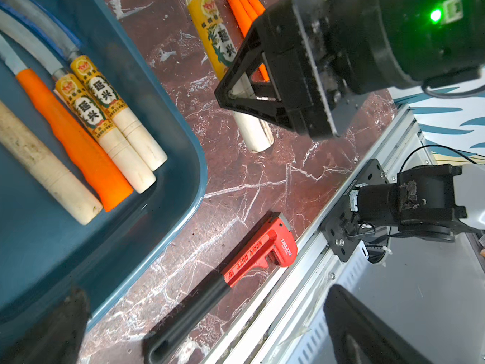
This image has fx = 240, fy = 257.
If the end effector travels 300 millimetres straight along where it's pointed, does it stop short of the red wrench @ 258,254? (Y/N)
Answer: N.
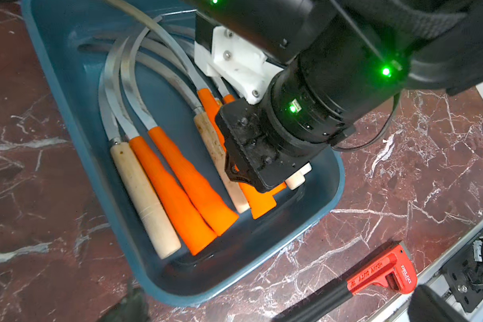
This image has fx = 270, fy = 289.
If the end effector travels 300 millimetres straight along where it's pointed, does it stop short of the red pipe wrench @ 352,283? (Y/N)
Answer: N.
